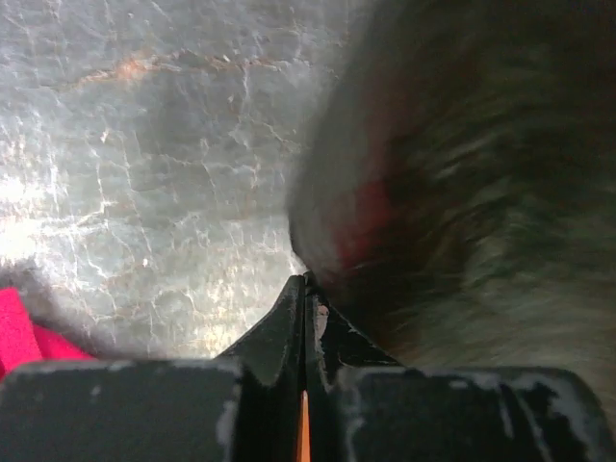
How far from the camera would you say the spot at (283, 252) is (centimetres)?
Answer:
I'd estimate 27.4 centimetres.
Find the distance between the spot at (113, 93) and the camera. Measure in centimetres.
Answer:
The camera is 21.5 centimetres from the spot at (113, 93).
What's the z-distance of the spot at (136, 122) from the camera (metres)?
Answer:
Depth: 0.223 metres.
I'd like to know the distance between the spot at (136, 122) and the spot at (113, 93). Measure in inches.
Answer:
0.7 inches
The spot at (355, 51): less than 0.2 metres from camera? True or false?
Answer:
false
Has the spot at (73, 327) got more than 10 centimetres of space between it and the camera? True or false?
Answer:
true
